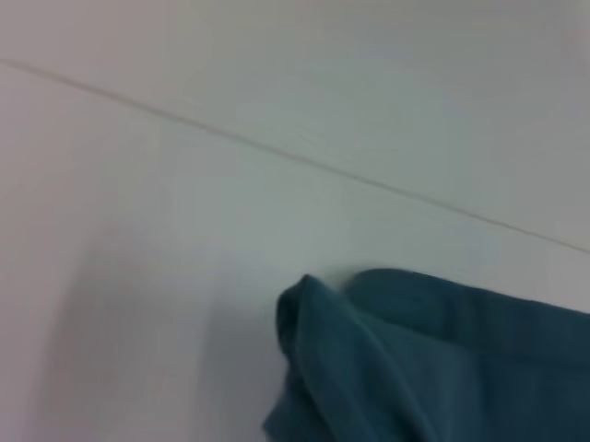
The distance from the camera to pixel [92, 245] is 273mm.
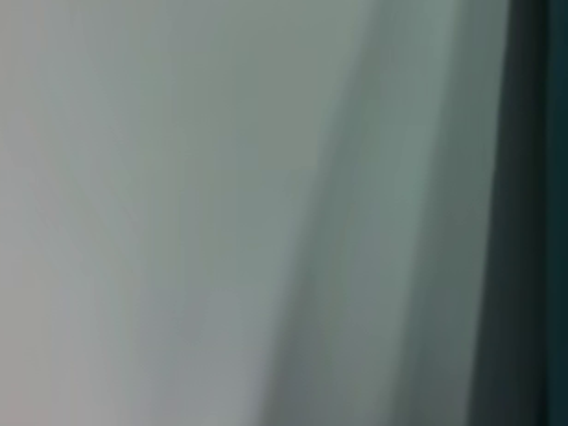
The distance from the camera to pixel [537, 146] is 256mm.
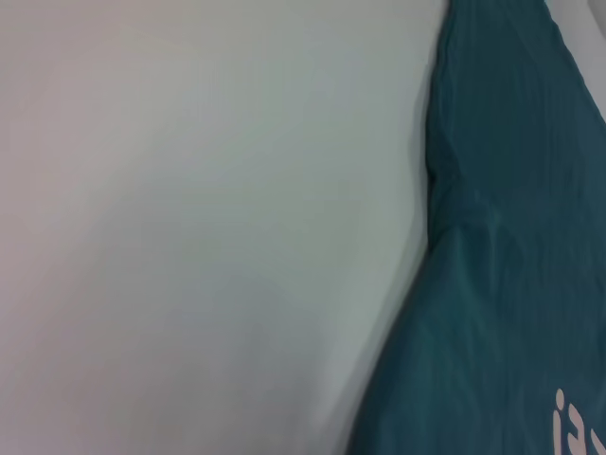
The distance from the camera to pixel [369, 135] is 279mm.
